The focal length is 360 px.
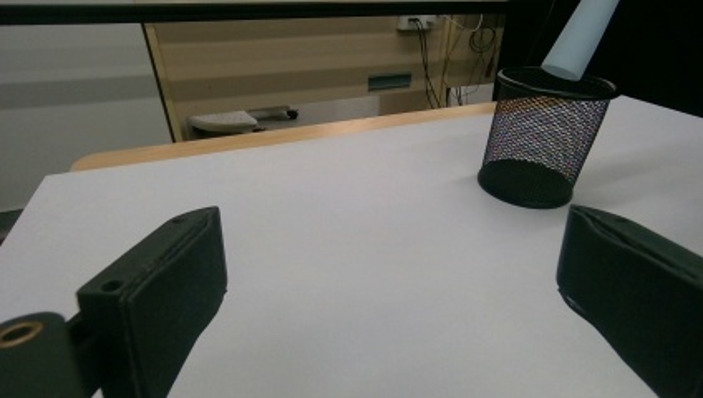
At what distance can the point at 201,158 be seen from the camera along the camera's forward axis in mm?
372

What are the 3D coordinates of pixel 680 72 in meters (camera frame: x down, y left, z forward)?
(-0.325, -0.839, 0.915)

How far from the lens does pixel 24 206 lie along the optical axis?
120.6 centimetres

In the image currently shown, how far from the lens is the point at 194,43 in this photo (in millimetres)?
1209

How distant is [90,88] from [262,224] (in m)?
1.191

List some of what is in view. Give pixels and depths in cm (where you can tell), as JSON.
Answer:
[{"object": "mesh cup", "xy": [543, 138]}, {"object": "handle", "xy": [577, 38], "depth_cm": 27.0}]

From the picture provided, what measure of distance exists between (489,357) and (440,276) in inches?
2.39

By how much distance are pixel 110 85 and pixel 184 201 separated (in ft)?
3.644

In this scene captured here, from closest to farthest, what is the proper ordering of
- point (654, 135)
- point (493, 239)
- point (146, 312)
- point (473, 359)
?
point (146, 312) → point (473, 359) → point (493, 239) → point (654, 135)

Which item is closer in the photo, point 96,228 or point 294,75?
point 96,228

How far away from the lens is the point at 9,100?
3.465ft

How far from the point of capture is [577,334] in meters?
0.197

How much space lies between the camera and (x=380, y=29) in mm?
1417

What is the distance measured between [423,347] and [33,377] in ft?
0.561

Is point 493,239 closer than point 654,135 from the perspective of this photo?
Yes

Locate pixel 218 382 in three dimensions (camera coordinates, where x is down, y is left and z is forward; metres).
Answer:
(0.087, 0.064, 0.170)

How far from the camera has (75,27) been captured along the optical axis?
40.89 inches

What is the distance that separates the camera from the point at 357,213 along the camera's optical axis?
294 millimetres
